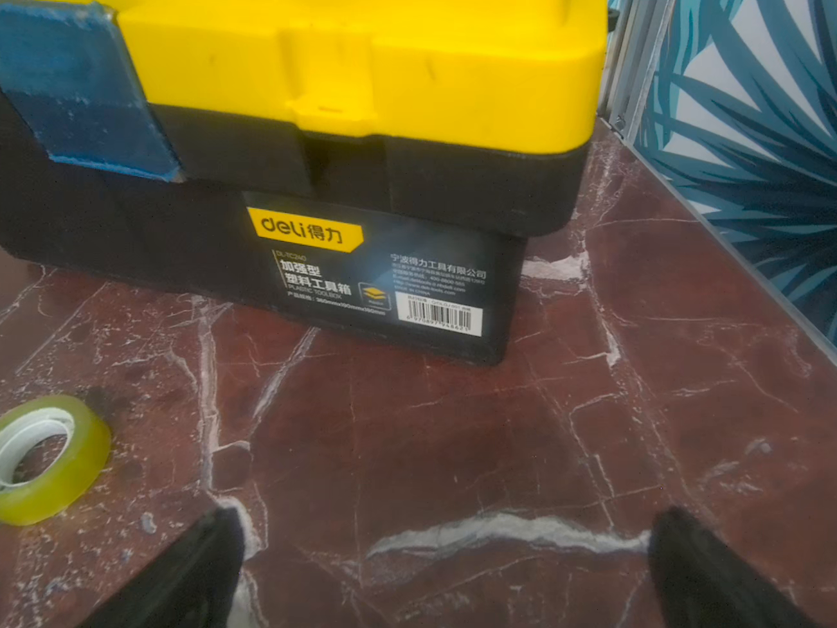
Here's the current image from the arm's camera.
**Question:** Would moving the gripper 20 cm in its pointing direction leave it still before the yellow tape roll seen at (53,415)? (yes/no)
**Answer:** No

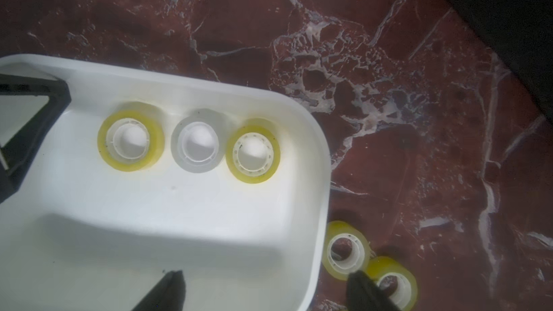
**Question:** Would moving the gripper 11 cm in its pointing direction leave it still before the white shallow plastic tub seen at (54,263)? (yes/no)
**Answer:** No

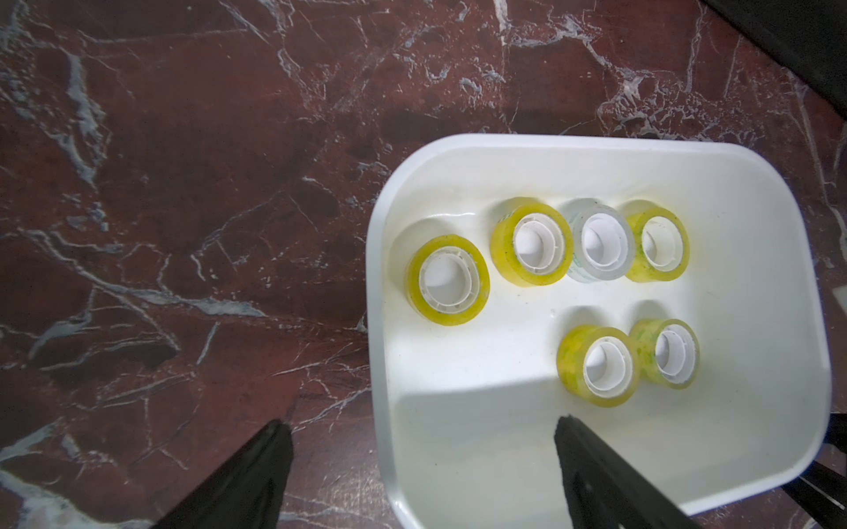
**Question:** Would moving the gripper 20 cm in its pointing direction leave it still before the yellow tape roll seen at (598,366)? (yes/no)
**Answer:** No

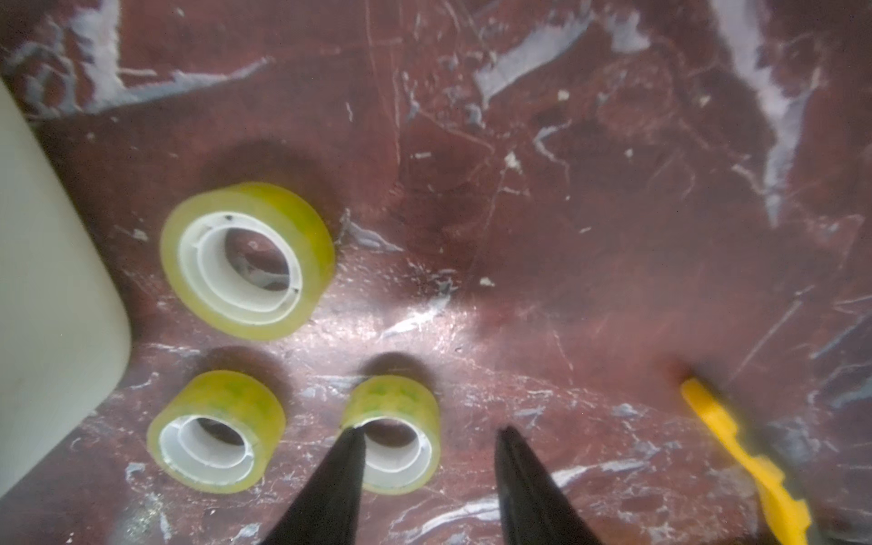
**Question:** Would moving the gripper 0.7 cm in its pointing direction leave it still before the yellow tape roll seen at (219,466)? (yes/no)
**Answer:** Yes

